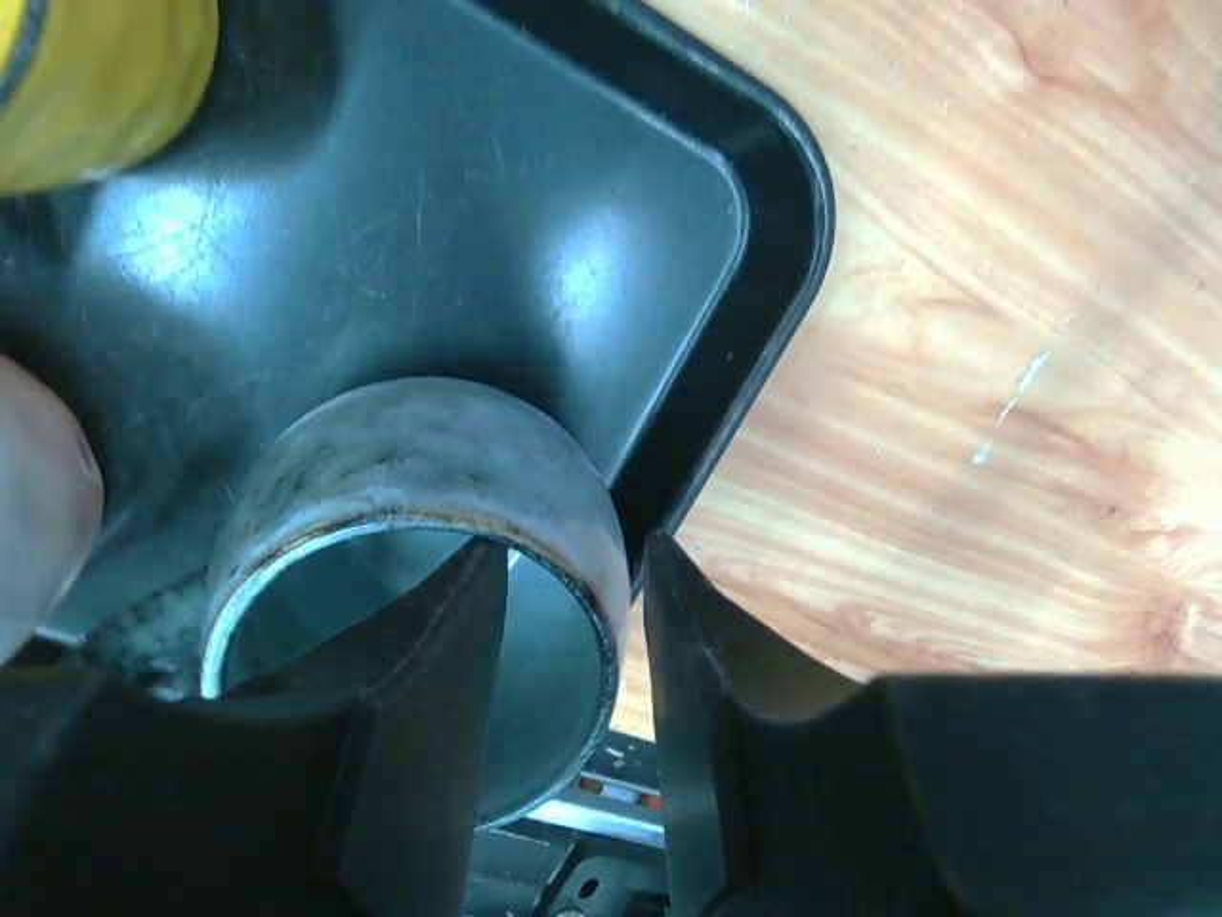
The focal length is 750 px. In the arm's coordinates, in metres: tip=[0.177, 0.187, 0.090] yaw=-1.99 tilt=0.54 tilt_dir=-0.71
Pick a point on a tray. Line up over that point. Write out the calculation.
Tray: pixel (545, 201)
Going straight down, the gripper lands at: (573, 551)
Gap right in the image ≈ 0.003 m
Gap up in the image ≈ 0.064 m
Image right, in the arm's axes = (cos(yaw), sin(yaw)) = (cos(-1.99), sin(-1.99)) = (-0.407, -0.913)
Image up, in the arm's axes = (-sin(yaw), cos(yaw)) = (0.913, -0.407)
Move = gap right * image right + gap up * image up = 0.003 * (-0.407, -0.913) + 0.064 * (0.913, -0.407) = (0.057, -0.029) m
Goal = tip + move = (0.177, 0.187) + (0.057, -0.029) = (0.234, 0.158) m
Length of the move = sqrt(0.057^2 + (-0.029)^2) = 0.064 m
Lined up to begin with (within 0.02 m)? 0.064 >= 0.02, so no
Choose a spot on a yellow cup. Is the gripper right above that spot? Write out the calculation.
Yellow cup: pixel (104, 77)
Going straight down, the gripper lands at: (573, 551)
Gap right in the image ≈ -0.074 m
Gap up in the image ≈ 0.085 m
Image right, in the arm's axes = (cos(yaw), sin(yaw)) = (cos(-1.99), sin(-1.99)) = (-0.407, -0.913)
Image up, in the arm's axes = (-sin(yaw), cos(yaw)) = (0.913, -0.407)
Move = gap right * image right + gap up * image up = -0.074 * (-0.407, -0.913) + 0.085 * (0.913, -0.407) = (0.108, 0.033) m
Goal = tip + move = (0.177, 0.187) + (0.108, 0.033) = (0.285, 0.220) m
Length of the move = sqrt(0.108^2 + 0.033^2) = 0.113 m
Lined up (within 0.02 m)? 0.113 >= 0.02, so no
